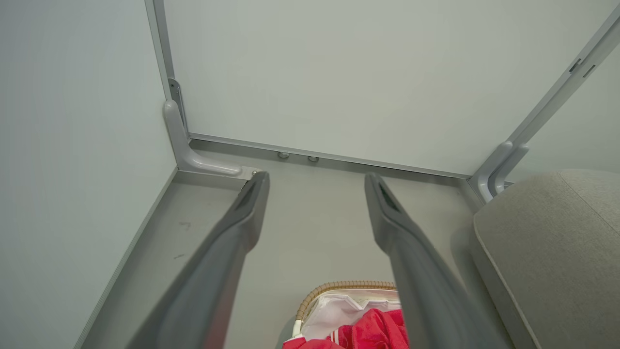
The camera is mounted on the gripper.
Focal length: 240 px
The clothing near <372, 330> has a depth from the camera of 353 millimetres.
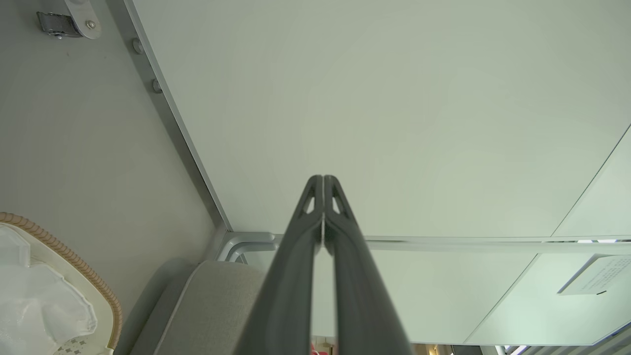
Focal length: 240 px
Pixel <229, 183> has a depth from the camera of 750 millimetres.
